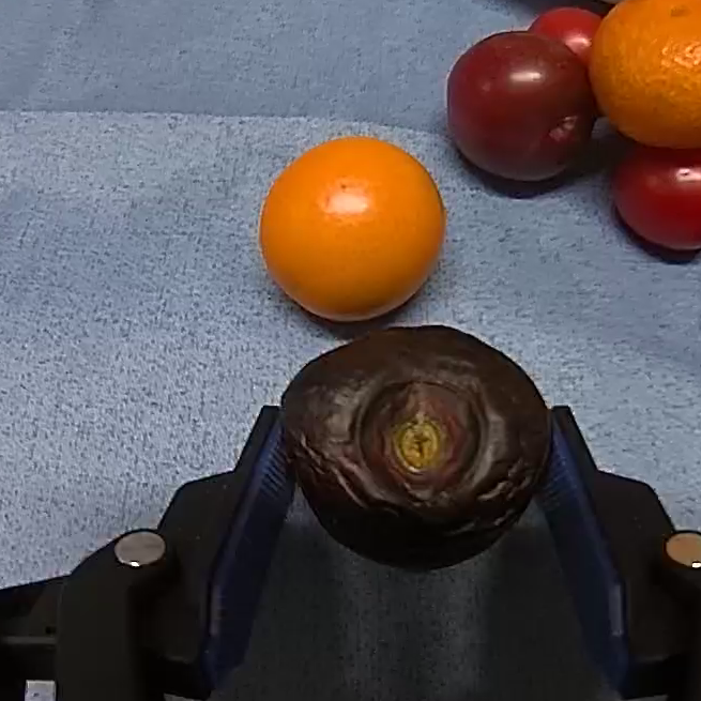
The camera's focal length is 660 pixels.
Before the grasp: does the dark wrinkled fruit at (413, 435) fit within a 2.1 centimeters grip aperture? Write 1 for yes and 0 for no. 0
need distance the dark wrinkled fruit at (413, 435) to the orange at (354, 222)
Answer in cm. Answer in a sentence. They're about 4.3 centimeters apart.
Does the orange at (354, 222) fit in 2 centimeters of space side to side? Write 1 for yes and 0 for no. 0
